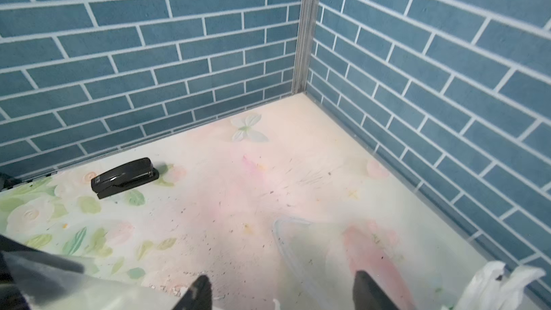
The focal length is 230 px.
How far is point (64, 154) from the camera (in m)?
0.495
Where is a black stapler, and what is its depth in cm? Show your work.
Pixel: (136, 173)
Edges: (119, 166), (128, 189)
Size in pixels = √((128 − 119)² + (189 − 166)²) = 25 px
Physical size ≈ 4.4 cm
Depth = focal length × physical size ÷ size in pixels = 230 × 4.4 ÷ 25 = 40.5 cm
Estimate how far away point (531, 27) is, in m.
0.288
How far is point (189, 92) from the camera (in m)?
0.563
